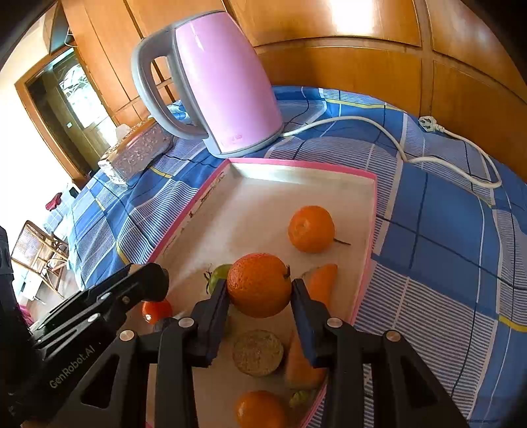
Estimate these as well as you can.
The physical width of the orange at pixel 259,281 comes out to 1.4 in.
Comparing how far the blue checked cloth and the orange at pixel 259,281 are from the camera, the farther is the blue checked cloth.
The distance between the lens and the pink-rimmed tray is 9.0 in.
